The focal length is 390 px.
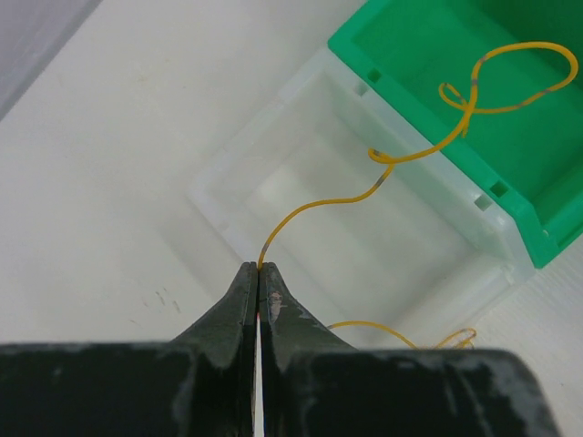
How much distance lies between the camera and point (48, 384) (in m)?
0.030

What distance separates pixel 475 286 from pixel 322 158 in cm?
13.5

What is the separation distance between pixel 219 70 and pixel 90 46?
13.0cm

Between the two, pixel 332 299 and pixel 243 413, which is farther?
pixel 332 299

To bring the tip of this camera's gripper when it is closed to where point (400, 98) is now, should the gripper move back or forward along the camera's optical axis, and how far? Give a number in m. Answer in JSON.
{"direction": "forward", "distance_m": 0.066}

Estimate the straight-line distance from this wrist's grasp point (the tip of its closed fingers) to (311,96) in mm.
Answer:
136

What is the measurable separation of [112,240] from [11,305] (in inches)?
4.81

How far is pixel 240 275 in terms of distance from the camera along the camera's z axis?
0.125 m

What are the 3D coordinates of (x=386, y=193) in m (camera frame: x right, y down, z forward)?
(0.068, -0.018, 0.290)

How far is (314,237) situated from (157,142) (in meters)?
0.156

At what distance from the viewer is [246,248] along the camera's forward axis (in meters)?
0.230

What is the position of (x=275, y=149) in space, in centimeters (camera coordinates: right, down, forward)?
(-1.2, -4.8, 27.4)

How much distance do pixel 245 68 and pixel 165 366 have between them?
0.316 meters

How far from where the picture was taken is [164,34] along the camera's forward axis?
13.06 inches

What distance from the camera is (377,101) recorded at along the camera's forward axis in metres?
0.218

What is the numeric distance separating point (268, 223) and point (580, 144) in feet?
0.712

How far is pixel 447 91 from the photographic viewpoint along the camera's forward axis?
0.935 ft

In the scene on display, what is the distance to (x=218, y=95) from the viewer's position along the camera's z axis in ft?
1.050

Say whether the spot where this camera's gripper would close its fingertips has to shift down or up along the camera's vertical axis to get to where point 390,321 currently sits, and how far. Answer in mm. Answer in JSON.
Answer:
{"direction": "down", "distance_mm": 55}

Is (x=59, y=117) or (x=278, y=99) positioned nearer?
(x=278, y=99)

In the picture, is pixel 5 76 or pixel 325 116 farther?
pixel 5 76

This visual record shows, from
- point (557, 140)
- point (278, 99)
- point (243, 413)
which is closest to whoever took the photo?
point (243, 413)

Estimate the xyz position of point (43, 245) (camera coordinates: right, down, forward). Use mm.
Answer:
(-226, 24, 342)

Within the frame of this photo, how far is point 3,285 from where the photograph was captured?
348mm

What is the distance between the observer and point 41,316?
1.110 feet

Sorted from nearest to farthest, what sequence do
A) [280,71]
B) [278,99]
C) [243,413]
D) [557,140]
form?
[243,413]
[278,99]
[557,140]
[280,71]

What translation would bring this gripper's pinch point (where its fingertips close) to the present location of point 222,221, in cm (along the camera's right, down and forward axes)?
(-2.9, -1.7, 8.4)
